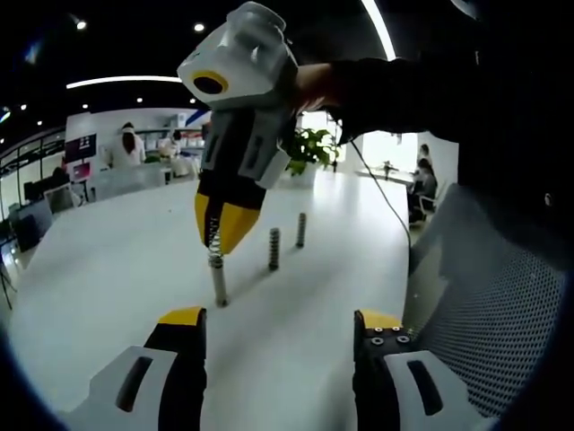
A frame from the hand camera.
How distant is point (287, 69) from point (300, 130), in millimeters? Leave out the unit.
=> 842
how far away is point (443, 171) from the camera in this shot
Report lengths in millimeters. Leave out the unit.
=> 2828
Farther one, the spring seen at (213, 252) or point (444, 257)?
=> point (444, 257)
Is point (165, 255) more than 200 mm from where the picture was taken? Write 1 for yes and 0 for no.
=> 1
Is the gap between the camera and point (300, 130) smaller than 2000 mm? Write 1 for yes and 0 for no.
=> 1
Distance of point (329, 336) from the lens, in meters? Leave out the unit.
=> 0.154
